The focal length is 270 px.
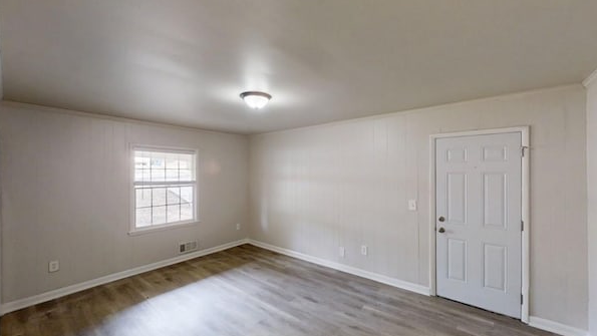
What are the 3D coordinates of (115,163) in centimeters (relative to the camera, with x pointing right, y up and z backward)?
(-265, 6, -391)

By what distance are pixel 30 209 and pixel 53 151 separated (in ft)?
2.36

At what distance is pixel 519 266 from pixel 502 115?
62.6 inches

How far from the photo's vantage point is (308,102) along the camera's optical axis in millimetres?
3153

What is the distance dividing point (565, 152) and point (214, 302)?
13.2ft

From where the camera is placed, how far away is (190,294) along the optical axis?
3398mm

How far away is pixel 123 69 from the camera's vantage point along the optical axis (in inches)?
84.5

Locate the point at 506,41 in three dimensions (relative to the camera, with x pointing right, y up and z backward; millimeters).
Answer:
(1297, 788, -1667)

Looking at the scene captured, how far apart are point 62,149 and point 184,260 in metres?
2.41

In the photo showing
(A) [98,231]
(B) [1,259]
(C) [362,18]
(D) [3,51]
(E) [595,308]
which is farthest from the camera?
(A) [98,231]

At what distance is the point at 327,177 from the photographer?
4.43 meters

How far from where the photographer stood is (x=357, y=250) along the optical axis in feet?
13.2

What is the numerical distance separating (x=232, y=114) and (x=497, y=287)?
12.5ft

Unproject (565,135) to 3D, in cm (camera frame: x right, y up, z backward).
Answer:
(255, 31, -254)

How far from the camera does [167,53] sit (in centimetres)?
186

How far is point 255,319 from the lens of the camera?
2842mm

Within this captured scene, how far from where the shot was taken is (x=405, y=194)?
3569 millimetres

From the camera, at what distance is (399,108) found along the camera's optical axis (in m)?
3.44

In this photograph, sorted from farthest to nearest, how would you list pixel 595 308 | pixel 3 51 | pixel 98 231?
pixel 98 231
pixel 595 308
pixel 3 51

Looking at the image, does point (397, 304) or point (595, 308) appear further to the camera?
point (397, 304)

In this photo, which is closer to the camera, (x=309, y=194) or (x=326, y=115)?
(x=326, y=115)

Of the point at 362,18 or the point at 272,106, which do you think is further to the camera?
the point at 272,106

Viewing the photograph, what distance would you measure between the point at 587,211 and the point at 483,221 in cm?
82
